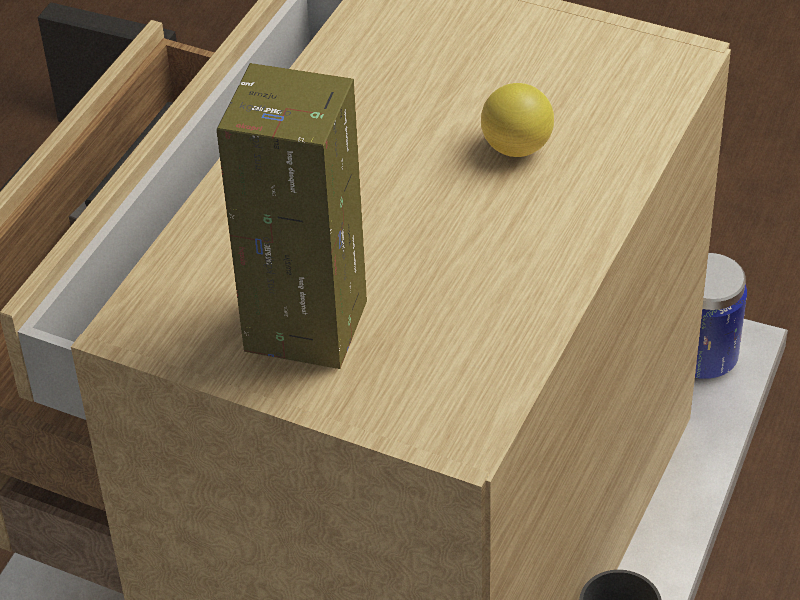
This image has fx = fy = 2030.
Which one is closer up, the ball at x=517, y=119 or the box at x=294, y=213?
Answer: the box
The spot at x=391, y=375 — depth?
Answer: 1.4 metres
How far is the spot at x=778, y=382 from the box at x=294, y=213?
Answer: 1.8 metres
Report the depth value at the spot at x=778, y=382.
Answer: 3.0 metres
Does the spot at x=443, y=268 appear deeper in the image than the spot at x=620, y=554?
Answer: no
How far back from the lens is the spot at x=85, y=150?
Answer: 1.8 metres
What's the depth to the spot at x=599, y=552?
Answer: 1.8 metres
